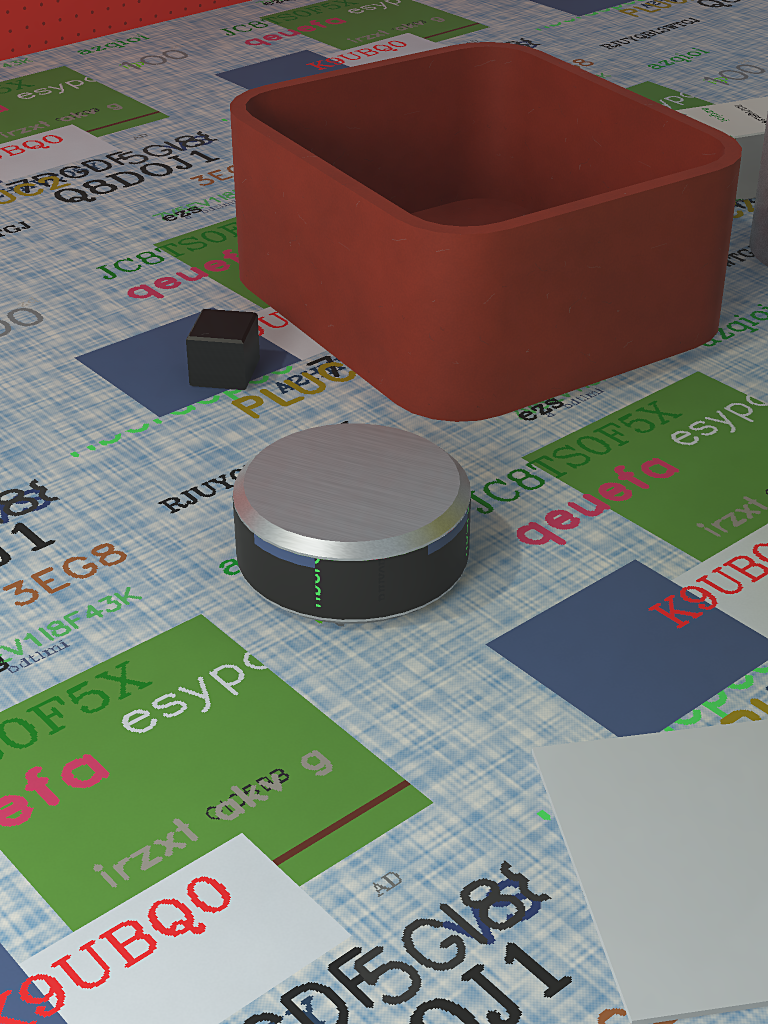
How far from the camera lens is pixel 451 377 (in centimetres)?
65.4

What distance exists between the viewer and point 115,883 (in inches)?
17.91

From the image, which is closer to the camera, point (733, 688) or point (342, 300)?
point (733, 688)

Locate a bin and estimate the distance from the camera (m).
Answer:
(479, 166), 0.840 m

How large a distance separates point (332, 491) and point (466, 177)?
336 millimetres

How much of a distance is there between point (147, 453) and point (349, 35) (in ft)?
1.775

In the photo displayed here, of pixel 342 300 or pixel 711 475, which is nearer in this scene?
pixel 711 475

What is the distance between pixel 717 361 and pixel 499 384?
112 millimetres

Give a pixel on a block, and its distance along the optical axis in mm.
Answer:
[223, 349], 676 mm

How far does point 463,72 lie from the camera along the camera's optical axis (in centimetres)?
80.9

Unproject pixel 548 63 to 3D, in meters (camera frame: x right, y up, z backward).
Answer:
(0.081, 0.222, -0.786)

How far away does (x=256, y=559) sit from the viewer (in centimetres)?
55.2

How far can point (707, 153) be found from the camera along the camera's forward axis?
0.709m

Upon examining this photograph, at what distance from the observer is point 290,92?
0.759m

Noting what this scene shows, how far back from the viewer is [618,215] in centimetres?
65.1

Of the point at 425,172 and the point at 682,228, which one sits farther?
the point at 425,172

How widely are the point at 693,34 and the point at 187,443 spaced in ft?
1.987

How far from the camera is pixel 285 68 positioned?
1.032 meters

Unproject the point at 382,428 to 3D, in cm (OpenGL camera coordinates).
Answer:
(-0.1, 3.1, -59.4)
